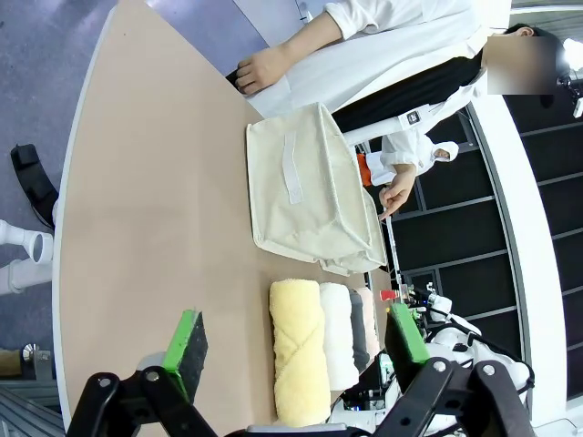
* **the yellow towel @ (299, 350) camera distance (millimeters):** 438
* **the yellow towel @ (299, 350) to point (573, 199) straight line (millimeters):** 4453
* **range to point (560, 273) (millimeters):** 3006
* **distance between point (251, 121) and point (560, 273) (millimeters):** 4203
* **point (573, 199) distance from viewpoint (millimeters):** 3061
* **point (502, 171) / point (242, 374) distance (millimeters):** 4260
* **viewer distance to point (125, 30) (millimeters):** 296
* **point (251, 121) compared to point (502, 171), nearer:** point (251, 121)
